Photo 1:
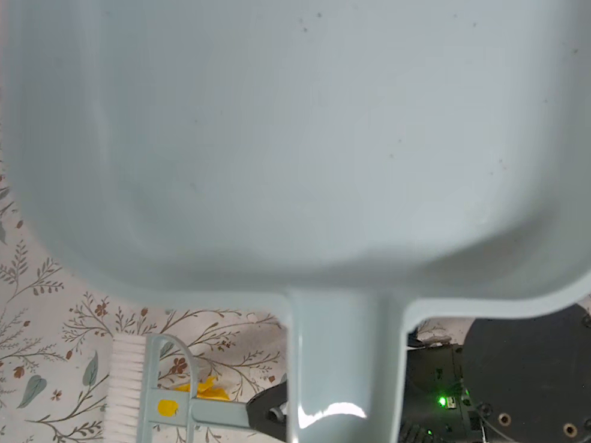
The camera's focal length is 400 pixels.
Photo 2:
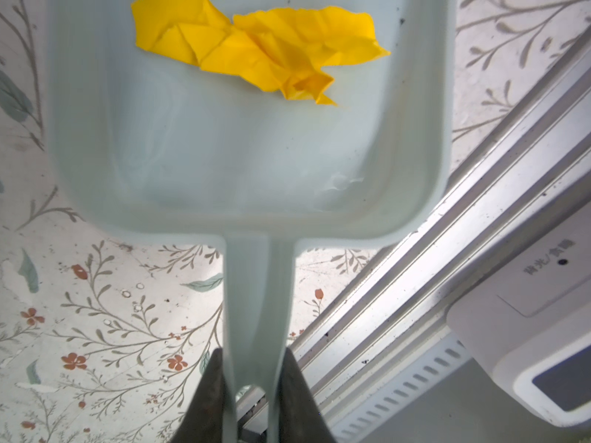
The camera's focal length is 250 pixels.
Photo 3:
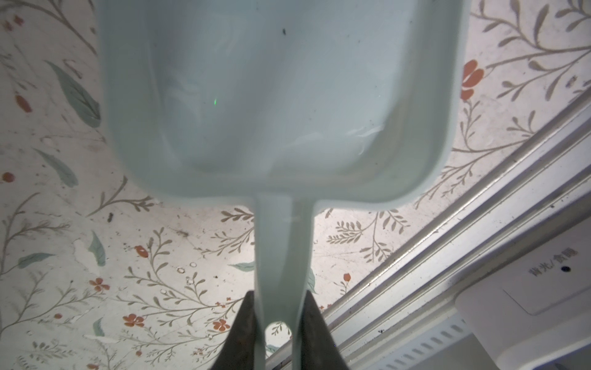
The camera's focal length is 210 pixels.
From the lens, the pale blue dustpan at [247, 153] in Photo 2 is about 0.103 m away.
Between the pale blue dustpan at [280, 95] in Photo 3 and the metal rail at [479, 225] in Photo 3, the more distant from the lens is the metal rail.
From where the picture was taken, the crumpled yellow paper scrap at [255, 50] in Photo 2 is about 0.087 m away.
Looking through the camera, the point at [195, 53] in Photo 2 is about 0.083 m away.
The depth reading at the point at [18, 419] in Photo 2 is 0.177 m.
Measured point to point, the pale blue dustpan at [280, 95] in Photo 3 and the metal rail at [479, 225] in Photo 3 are 0.161 m apart.
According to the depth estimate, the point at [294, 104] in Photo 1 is 0.092 m from the camera.
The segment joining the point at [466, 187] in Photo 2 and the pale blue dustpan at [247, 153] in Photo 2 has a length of 0.131 m.
